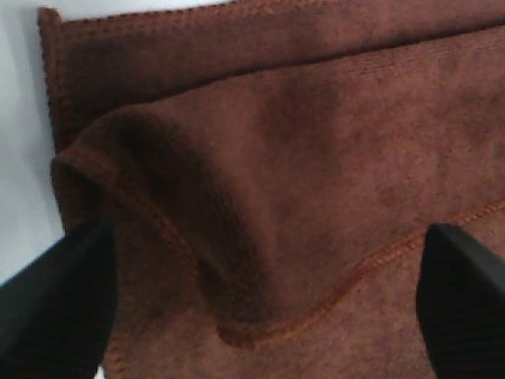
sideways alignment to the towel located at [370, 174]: Right: 3.2 cm
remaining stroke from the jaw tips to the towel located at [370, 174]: 6.7 cm
